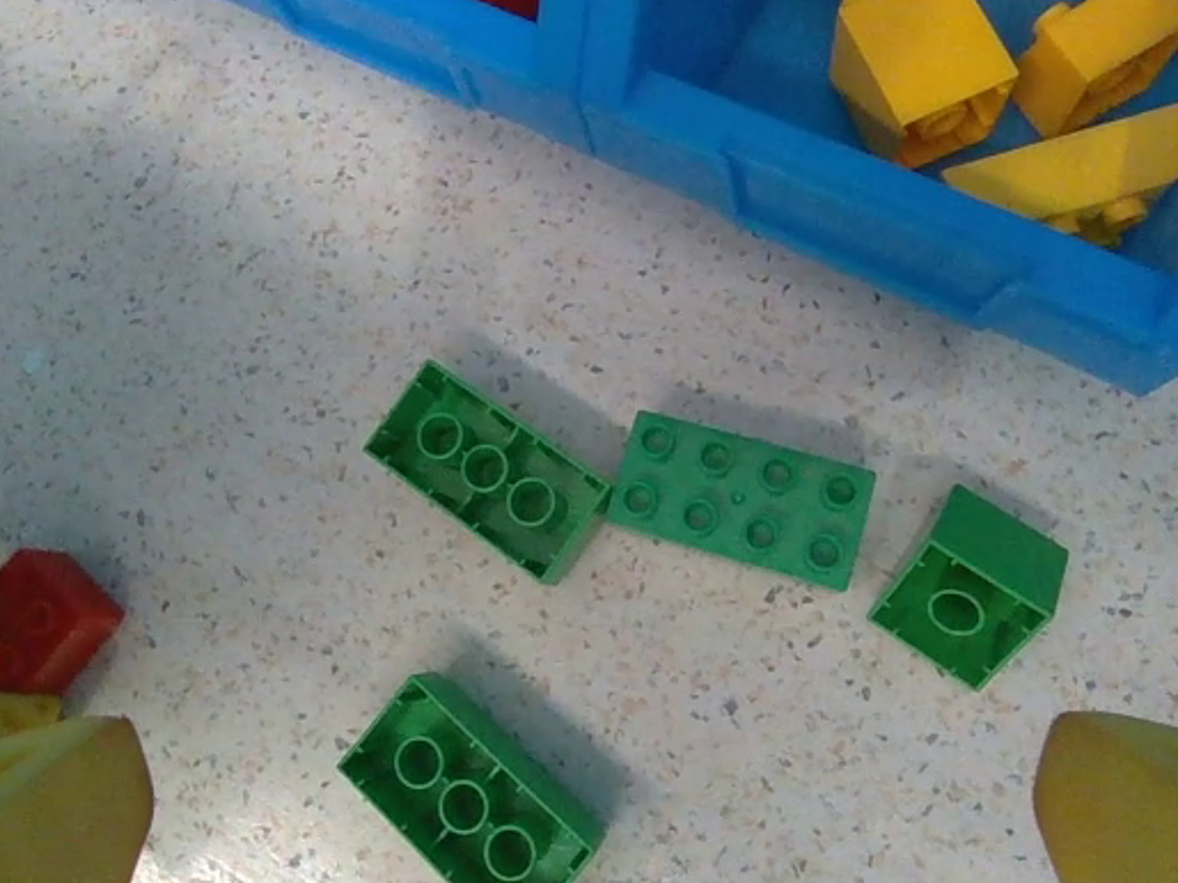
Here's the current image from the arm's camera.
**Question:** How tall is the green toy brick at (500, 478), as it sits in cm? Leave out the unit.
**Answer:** 2.3

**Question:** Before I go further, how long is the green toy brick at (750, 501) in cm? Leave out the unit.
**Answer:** 6.2

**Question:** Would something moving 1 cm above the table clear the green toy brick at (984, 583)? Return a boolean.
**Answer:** false

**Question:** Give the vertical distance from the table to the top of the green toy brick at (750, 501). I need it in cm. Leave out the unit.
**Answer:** 2.4

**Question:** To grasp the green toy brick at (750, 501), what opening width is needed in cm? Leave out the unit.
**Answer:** 3.1

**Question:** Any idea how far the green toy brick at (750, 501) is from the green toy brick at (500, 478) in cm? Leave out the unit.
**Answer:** 6.6

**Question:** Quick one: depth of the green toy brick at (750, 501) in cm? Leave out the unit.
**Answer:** 22.9

